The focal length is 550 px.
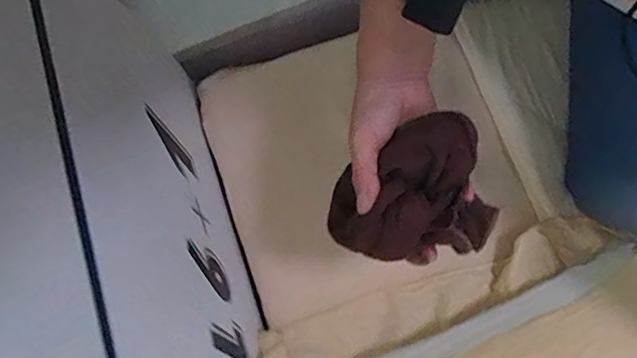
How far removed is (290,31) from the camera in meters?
0.768

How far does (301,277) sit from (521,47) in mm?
381

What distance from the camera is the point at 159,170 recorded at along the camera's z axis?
0.764 metres

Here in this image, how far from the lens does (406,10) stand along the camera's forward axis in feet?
1.245

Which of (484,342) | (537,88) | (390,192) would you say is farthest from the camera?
(537,88)

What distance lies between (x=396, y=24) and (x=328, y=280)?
301 millimetres

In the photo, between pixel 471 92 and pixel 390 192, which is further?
pixel 471 92

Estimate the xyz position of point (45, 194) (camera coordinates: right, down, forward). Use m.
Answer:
(-0.357, 0.020, 0.716)

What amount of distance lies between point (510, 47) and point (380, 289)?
0.333 metres

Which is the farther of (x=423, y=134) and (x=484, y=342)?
(x=484, y=342)

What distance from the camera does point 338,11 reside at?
2.525ft

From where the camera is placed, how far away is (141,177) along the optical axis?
74.6cm

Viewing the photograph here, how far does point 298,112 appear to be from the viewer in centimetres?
65.7

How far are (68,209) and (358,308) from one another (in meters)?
0.429

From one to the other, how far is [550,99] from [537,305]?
0.861 ft

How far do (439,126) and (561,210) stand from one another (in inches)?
12.18

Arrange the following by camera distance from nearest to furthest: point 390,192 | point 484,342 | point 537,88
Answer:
point 390,192, point 484,342, point 537,88

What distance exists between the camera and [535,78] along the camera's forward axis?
0.667 meters

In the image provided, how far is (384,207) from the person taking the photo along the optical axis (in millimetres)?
401

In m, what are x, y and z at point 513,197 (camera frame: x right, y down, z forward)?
(0.237, 0.022, 0.664)

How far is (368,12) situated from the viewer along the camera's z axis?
416mm

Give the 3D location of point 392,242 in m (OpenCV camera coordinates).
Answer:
(0.056, 0.048, 0.414)
